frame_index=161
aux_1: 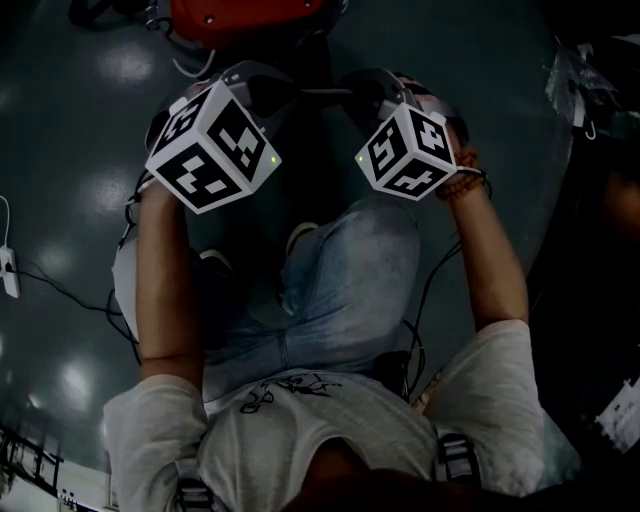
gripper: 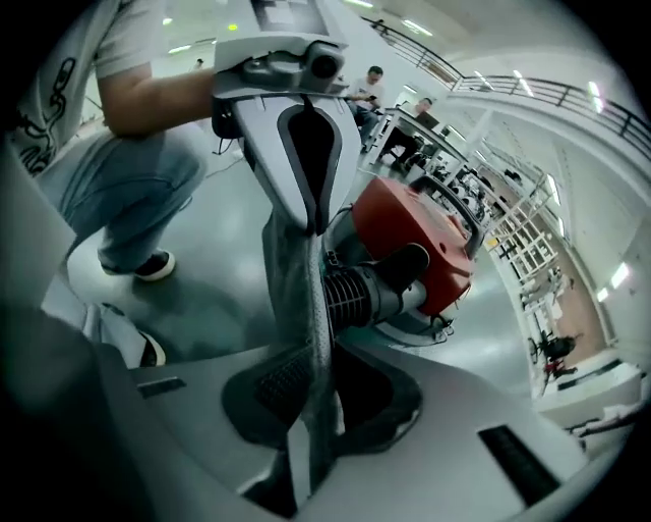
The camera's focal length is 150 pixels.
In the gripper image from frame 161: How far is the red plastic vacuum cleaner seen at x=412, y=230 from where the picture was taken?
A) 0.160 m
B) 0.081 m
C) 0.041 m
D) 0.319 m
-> A
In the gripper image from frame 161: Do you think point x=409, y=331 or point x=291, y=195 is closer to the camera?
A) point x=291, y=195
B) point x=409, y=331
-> A
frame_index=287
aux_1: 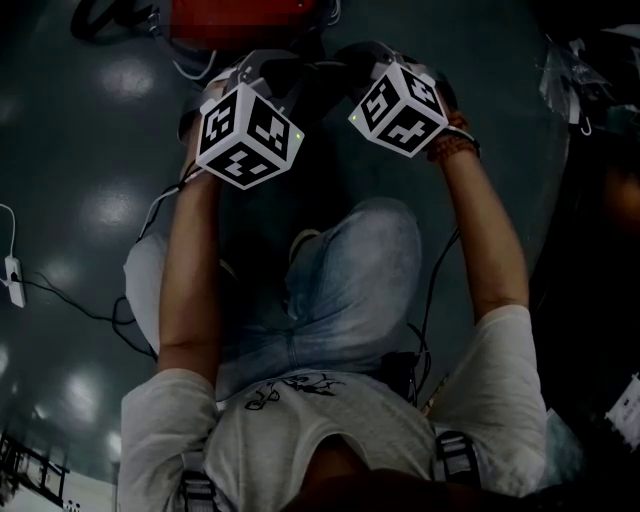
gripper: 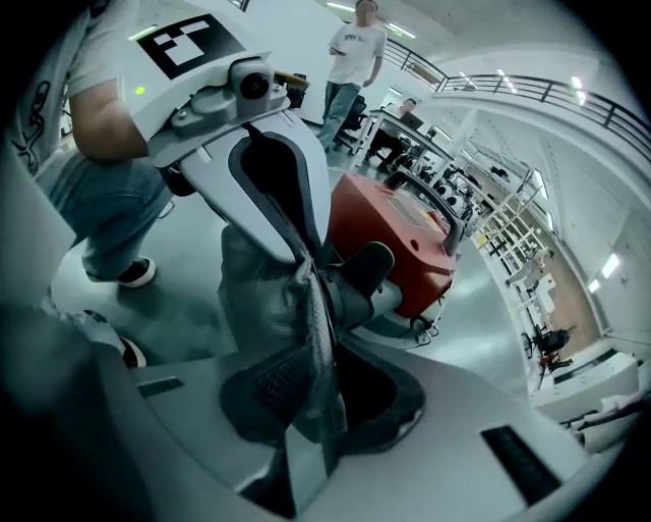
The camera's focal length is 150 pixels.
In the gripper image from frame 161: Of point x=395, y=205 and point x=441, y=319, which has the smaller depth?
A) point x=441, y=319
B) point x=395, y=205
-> B
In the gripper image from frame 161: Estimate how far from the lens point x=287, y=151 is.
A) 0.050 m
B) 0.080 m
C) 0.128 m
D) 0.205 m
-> B
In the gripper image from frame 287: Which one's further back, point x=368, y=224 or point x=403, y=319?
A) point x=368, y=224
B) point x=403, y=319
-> B
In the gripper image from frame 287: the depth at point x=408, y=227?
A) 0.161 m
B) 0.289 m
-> A
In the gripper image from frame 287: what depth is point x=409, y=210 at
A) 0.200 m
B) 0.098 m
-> A
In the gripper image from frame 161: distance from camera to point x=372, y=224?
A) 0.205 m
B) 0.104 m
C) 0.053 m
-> A
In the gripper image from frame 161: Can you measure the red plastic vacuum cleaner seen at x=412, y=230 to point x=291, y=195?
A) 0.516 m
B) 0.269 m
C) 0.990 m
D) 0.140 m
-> D
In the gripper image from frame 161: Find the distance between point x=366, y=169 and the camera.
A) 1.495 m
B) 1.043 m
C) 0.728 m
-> A
